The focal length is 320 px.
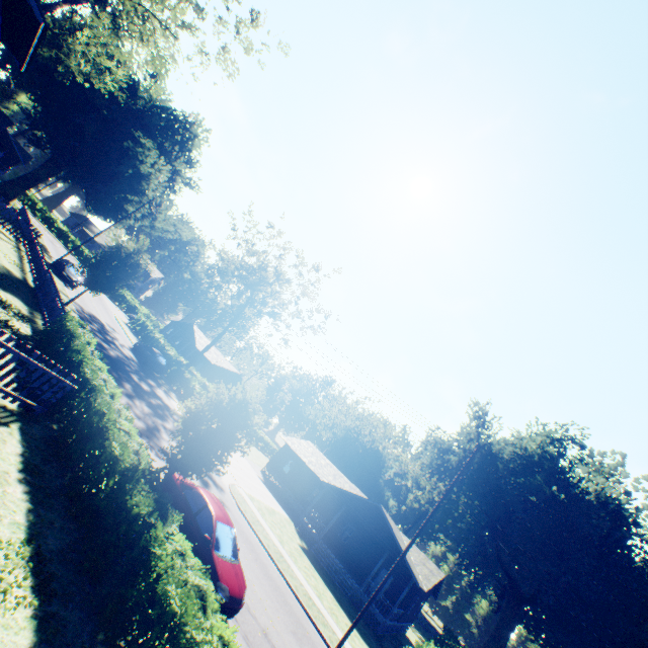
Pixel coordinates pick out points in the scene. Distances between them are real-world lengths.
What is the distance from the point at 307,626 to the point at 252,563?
3.60 metres

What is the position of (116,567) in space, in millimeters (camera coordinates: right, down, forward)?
(-4236, 4982, 6629)

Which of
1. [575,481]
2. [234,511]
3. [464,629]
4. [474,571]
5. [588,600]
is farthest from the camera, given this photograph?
[464,629]

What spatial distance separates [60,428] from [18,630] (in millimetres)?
6865

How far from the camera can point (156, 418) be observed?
2059 centimetres

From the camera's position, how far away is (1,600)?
5262 mm

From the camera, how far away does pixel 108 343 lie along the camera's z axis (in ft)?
85.9

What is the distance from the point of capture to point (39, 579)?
6.11 metres

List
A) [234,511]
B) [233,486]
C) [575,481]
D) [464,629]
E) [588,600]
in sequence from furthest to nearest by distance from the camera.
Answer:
[464,629]
[575,481]
[588,600]
[233,486]
[234,511]

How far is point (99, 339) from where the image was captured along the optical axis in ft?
81.2

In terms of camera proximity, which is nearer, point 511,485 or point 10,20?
point 10,20

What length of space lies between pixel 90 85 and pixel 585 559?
244ft

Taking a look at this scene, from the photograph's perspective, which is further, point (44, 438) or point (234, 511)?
point (234, 511)

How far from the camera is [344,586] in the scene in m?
27.3

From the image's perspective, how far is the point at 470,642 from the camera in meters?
75.9

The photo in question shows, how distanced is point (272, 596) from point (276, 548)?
595 cm

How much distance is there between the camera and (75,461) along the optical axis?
8.92 meters

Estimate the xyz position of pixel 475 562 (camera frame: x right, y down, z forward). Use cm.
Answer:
(2558, 4029, 5475)

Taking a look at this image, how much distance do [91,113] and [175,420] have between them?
35003 mm

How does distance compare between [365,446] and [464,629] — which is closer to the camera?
[365,446]

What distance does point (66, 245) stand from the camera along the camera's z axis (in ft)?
190

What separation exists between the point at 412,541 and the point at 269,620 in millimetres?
7656

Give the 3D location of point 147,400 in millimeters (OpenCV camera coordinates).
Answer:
(-12125, 5246, 22234)
